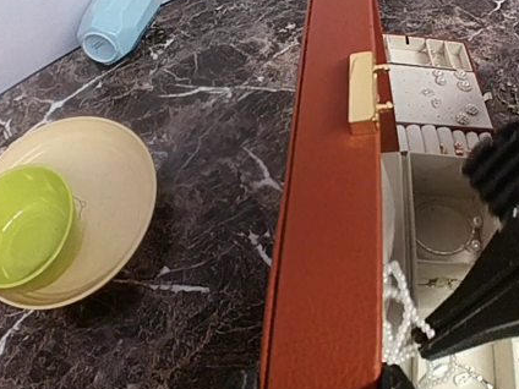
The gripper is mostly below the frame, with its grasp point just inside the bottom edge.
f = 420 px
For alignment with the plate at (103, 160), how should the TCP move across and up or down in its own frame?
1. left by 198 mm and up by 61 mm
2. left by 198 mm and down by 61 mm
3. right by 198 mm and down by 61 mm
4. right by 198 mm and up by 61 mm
2.
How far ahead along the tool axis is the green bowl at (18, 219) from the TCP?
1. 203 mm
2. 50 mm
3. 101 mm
1.
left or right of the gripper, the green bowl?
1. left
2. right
1.
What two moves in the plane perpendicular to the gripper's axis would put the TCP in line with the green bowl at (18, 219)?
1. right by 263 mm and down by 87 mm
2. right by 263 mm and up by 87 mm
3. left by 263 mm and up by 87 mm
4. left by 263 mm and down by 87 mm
4.
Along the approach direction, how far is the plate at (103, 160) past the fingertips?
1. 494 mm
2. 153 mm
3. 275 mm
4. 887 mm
3.
